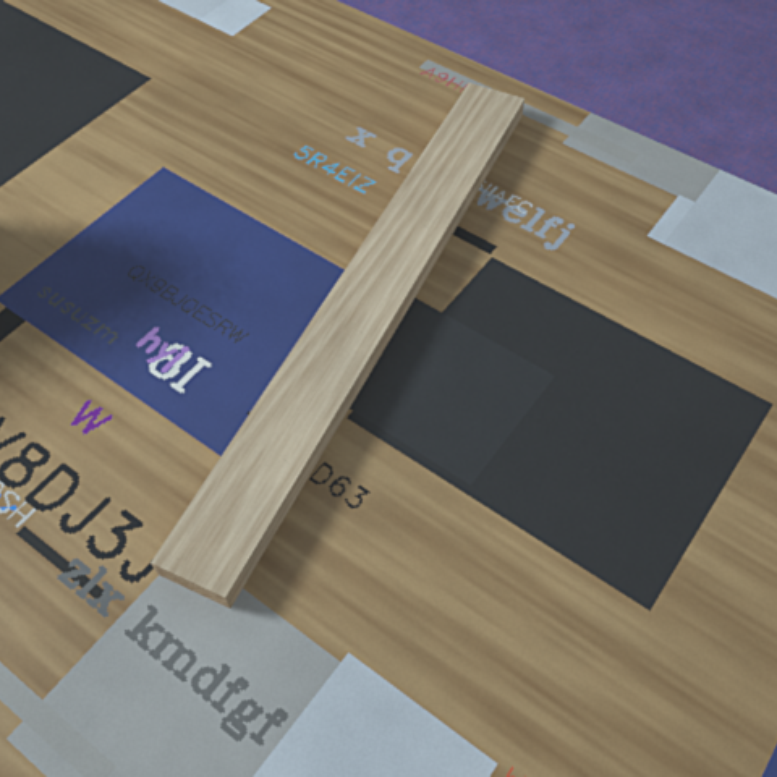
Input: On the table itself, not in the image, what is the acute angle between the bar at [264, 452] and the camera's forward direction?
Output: 27°
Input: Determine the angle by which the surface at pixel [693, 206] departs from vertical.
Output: 90°
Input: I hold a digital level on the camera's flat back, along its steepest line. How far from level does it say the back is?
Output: 34°
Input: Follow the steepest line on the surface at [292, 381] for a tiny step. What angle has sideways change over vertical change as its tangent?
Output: 90°
